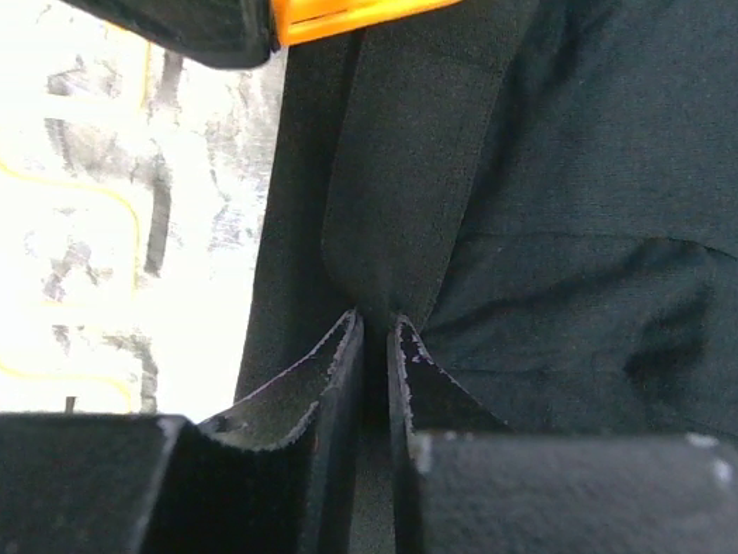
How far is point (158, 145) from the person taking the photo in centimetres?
14.3

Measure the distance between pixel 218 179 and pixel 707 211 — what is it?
13.2 centimetres

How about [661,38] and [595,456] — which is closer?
[595,456]

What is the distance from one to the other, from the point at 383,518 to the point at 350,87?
0.118m

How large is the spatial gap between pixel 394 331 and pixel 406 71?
0.064 meters

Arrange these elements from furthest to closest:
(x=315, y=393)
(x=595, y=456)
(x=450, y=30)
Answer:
(x=450, y=30) → (x=315, y=393) → (x=595, y=456)

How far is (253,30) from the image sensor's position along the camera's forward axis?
0.320 ft

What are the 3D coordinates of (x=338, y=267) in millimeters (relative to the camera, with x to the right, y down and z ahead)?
(-8, -3, 147)

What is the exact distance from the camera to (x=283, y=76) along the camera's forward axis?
140mm

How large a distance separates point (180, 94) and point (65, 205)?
0.138 ft

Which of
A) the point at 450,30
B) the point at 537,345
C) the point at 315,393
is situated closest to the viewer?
the point at 315,393

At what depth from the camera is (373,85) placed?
0.443 feet

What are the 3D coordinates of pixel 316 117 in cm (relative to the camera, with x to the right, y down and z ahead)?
(-1.3, -4.1, 14.0)

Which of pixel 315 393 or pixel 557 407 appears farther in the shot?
pixel 557 407

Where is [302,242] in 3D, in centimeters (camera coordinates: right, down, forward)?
(-1.7, -0.9, 14.7)

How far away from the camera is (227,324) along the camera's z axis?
6.07 inches

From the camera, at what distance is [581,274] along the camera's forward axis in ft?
0.483

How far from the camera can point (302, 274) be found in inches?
5.86

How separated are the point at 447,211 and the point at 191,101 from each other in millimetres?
71

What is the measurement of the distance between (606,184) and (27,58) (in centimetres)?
15.0

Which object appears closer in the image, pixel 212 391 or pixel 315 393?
pixel 315 393

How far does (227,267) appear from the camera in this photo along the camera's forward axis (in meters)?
0.151

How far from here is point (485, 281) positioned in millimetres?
148
